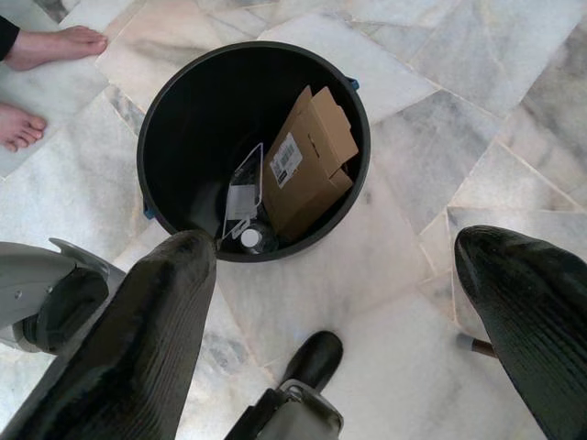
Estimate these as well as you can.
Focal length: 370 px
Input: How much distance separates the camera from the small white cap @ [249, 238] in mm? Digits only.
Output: 598
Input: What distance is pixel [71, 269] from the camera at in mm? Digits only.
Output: 346
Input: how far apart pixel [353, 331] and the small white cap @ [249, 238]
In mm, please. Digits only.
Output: 266
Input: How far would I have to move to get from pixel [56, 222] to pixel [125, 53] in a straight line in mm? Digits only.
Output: 420
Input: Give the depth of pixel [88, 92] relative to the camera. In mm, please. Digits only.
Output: 867
